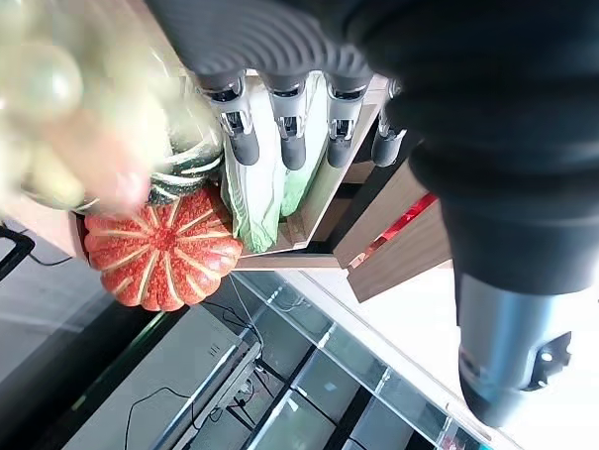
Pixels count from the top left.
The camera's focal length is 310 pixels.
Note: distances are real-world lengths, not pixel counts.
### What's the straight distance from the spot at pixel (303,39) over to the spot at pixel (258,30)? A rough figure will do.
1 centimetre

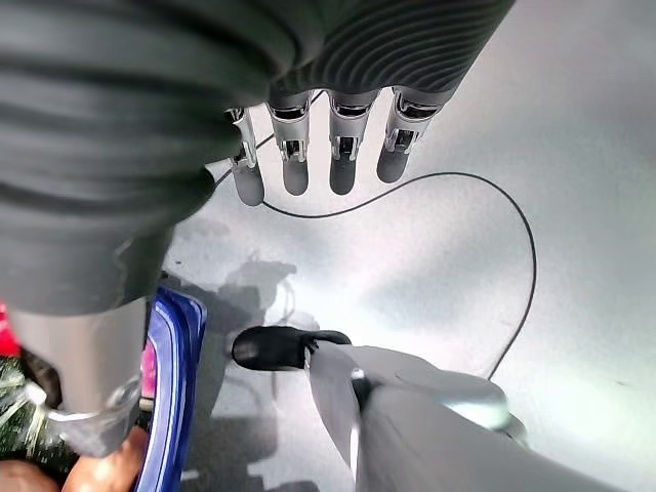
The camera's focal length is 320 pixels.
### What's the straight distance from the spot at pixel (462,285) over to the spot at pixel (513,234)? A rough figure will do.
15 centimetres

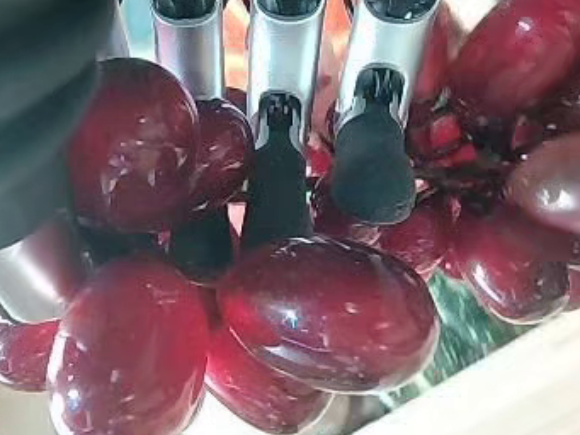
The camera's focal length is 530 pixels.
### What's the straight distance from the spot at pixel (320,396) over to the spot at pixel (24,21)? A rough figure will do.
8 centimetres

